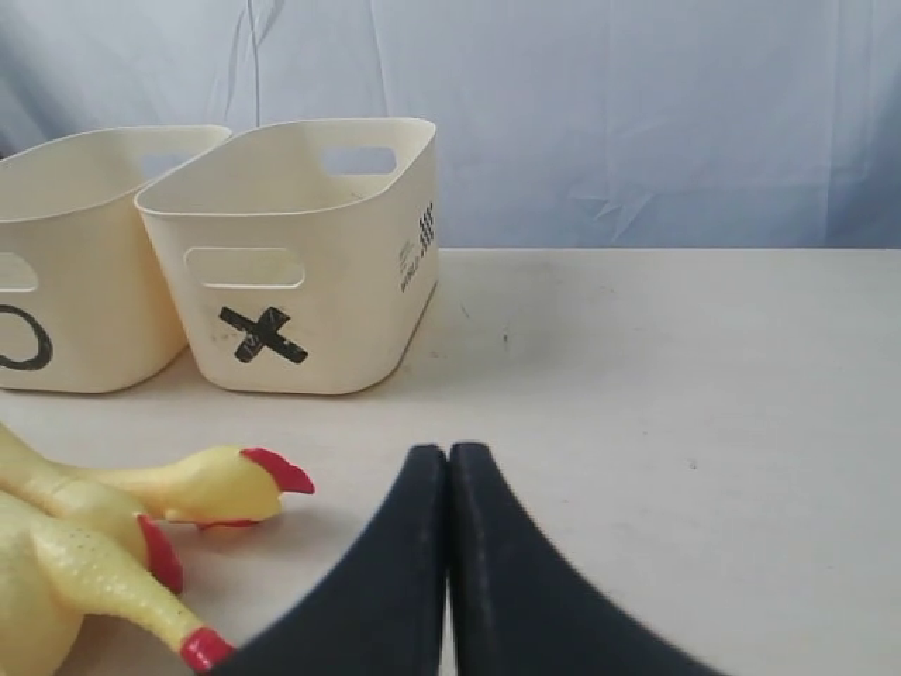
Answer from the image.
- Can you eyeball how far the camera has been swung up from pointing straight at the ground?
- Around 59 degrees
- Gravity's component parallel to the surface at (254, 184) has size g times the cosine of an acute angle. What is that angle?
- Around 11 degrees
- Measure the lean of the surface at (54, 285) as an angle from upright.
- Around 5 degrees
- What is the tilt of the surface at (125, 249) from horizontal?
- Around 85 degrees
